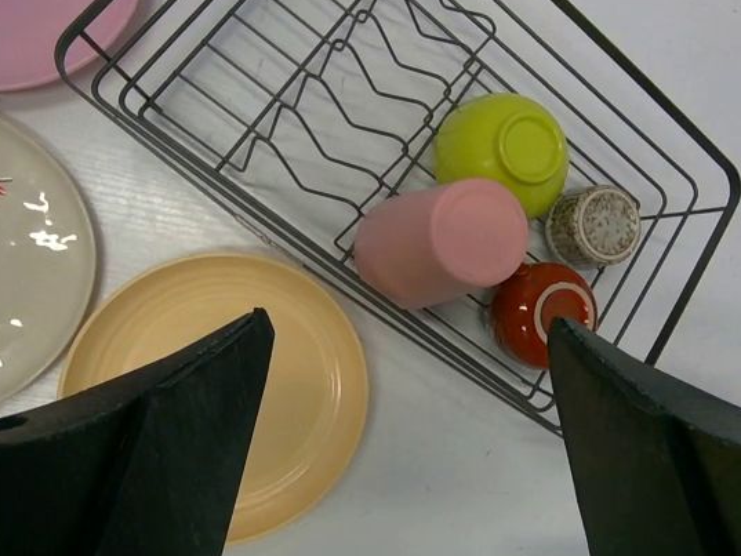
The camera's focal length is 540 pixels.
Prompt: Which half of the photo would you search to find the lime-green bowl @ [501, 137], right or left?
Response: right

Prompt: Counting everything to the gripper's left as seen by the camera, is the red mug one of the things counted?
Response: no

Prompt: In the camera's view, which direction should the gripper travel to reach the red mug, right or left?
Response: right

